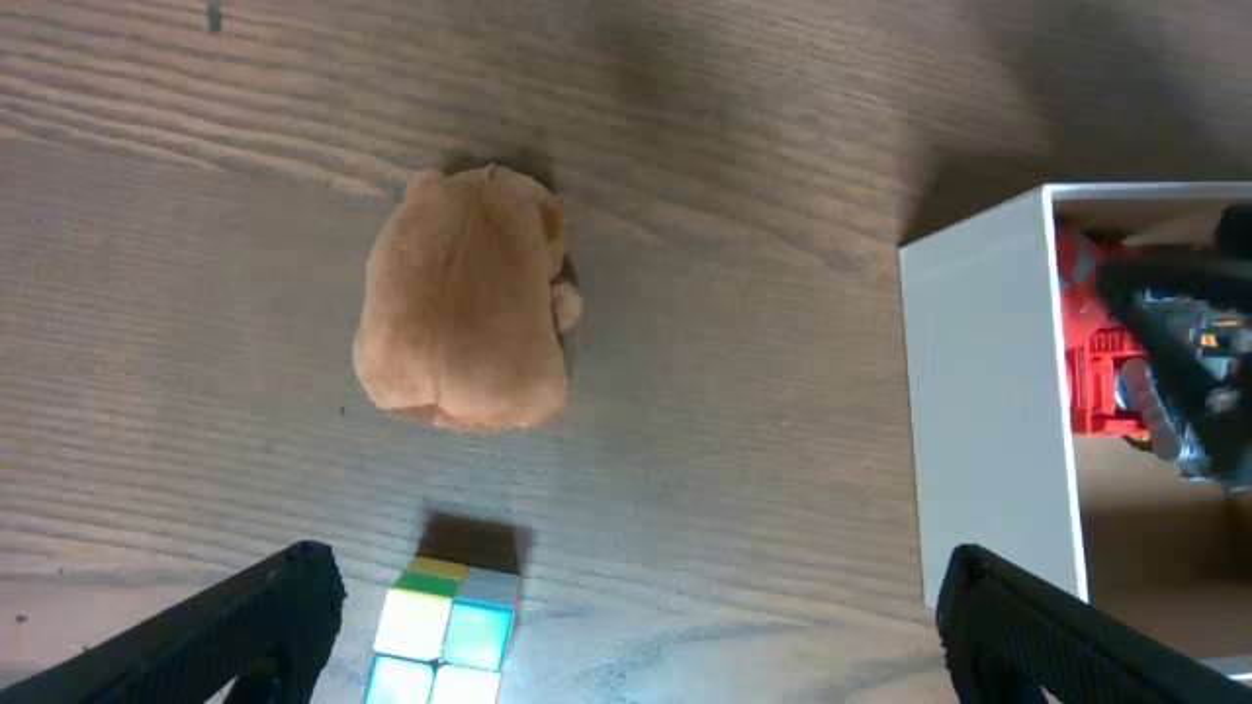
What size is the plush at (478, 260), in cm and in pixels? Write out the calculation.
True size ≈ 10.7 cm
Edges: (451, 427), (495, 160)
Apparent size = √((495 - 451)² + (427 - 160)²) = 271 px
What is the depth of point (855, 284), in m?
0.334
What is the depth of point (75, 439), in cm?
28.2
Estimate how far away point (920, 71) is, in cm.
34.7
